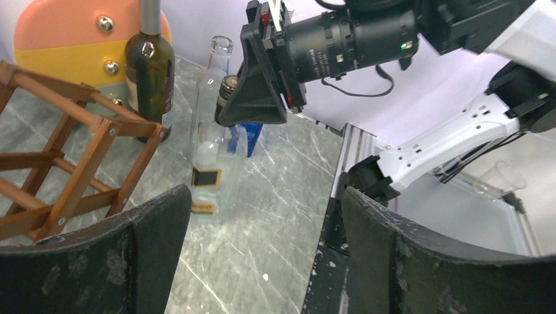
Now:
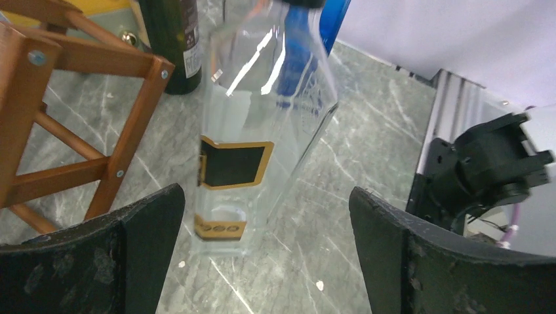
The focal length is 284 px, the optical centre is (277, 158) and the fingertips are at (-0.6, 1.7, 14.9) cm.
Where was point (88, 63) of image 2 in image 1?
[126, 132]
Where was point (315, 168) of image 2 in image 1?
[259, 196]
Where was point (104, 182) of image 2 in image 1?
[114, 207]
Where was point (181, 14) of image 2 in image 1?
[165, 91]
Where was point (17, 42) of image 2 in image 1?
[107, 126]
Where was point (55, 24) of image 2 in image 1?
[82, 100]
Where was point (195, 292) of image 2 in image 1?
[175, 287]
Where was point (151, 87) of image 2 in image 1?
[153, 143]
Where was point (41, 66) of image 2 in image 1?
[112, 135]
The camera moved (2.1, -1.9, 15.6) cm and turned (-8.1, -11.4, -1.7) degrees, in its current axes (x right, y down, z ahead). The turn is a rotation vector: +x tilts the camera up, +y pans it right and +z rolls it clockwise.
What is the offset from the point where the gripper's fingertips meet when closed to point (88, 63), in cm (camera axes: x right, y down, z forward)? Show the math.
Same point in image 1: (126, 132)
Lens distortion: small
With the camera's turn undone = (126, 132) rotated by (8.1, 11.4, 1.7) degrees = (191, 91)
Parallax in x = 191 - 88 = 103 px
Pixels from centre = 191 - 277 = -86 px
Depth = (focal length × move right - pixels from centre × move ahead) / parallax = (284 × 2.1 - (-86) × 15.6) / 103 = (596.4 - (-1341.6)) / 103 = 1938 / 103 = 18.8 cm
Right of the camera ≈ -12.7 cm
Down from the camera ≈ -6.4 cm
Offset = (right, down, depth) - fingertips = (-12.7, -6.4, 18.8) - (-0.6, 1.7, 14.9) = (-12.1, -8.1, 3.9) cm
Between the fingers? no
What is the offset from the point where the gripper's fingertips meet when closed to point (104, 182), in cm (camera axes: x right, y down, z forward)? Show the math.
Same point in image 1: (114, 207)
Lens distortion: small
With the camera's turn undone = (114, 207) rotated by (8.1, 11.4, 1.7) degrees = (183, 160)
Parallax in x = 183 - 104 = 79 px
Pixels from centre = 183 - 277 = -94 px
Depth = (focal length × move right - pixels from centre × move ahead) / parallax = (284 × 2.1 - (-94) × 15.6) / 79 = (596.4 - (-1466.4)) / 79 = 2062.8 / 79 = 26.1 cm
Right of the camera = (x - centre x) × depth / focal length = (104 - 277) × 26.1 / 284 = -15.9 cm
Down from the camera = (y - centre y) × depth / focal length = (182 - 158) × 26.1 / 284 = 2.2 cm
Offset = (right, down, depth) - fingertips = (-15.9, 2.2, 26.1) - (-0.6, 1.7, 14.9) = (-15.3, 0.5, 11.2) cm
Between the fingers? no
